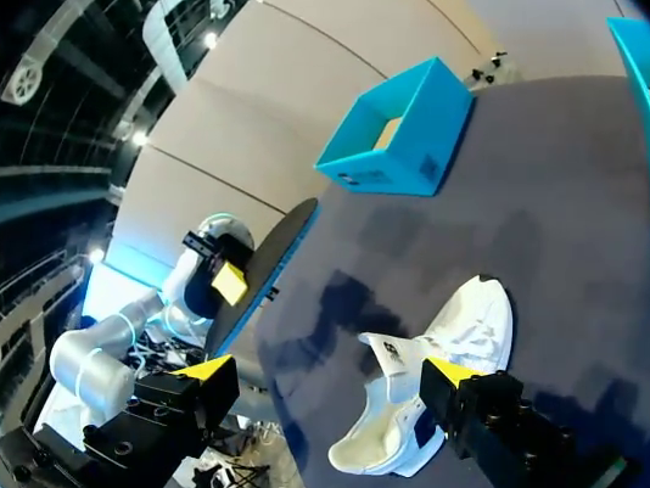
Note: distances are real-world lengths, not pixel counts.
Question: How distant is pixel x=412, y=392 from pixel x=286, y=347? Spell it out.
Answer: fifty-seven centimetres

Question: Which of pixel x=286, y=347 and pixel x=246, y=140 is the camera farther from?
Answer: pixel x=246, y=140

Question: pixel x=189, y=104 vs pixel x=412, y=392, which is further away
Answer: pixel x=189, y=104

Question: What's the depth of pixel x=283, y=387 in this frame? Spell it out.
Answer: sixty-one centimetres

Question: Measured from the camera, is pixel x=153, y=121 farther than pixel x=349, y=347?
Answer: yep

